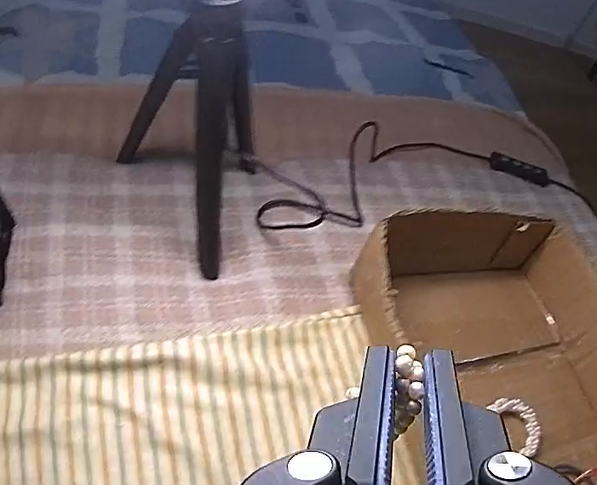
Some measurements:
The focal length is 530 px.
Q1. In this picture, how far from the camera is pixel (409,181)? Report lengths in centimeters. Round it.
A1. about 47 centimetres

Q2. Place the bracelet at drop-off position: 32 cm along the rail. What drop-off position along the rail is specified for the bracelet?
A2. 32 cm

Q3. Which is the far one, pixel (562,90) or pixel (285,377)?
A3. pixel (562,90)

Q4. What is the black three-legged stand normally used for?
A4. Supporting a camera or similar device

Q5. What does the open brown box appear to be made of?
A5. The box appears to be made of cardboard.

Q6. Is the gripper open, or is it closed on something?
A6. Closed on a string of beads

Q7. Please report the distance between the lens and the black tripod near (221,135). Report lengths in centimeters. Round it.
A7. about 32 centimetres

